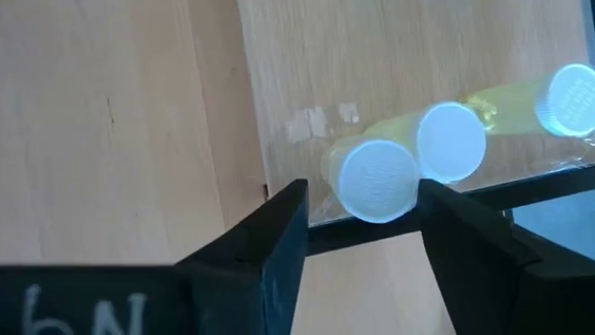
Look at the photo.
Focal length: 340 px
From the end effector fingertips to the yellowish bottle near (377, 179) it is 0.009 m.
